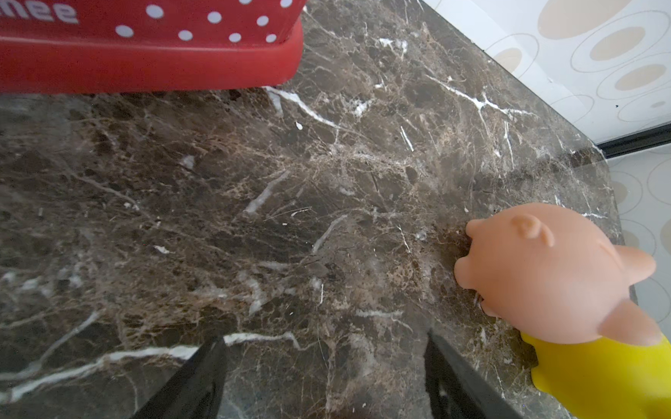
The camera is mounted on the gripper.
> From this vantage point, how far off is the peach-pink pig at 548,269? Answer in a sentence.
From the viewpoint of this photo, the peach-pink pig at 548,269 is 20.0 centimetres away.
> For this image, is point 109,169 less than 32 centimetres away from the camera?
yep
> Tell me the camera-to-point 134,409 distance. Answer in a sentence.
From the viewpoint of this photo, point 134,409 is 12.1 centimetres away.
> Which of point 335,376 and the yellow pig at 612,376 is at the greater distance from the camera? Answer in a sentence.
When point 335,376 and the yellow pig at 612,376 are compared by camera distance, the farther is the yellow pig at 612,376.
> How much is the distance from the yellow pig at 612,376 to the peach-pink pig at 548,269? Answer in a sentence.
The yellow pig at 612,376 and the peach-pink pig at 548,269 are 13.2 centimetres apart.
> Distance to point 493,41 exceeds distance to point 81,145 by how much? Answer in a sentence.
Depth-wise, point 493,41 exceeds point 81,145 by 29.3 centimetres.
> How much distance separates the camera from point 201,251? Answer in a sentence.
Point 201,251 appears at a camera distance of 14.7 centimetres.
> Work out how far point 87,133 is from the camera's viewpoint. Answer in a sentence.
The distance from the camera to point 87,133 is 12.8 centimetres.
